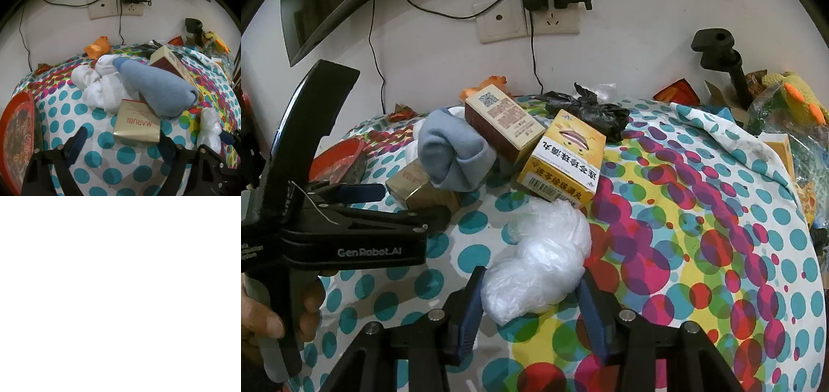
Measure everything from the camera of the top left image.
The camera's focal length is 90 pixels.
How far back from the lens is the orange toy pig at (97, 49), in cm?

20.4

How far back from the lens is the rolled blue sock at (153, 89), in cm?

7.3

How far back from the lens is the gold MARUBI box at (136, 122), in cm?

8.5

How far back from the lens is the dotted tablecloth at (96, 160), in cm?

10.3

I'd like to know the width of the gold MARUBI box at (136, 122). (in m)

0.043

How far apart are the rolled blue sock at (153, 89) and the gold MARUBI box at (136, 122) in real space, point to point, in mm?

34

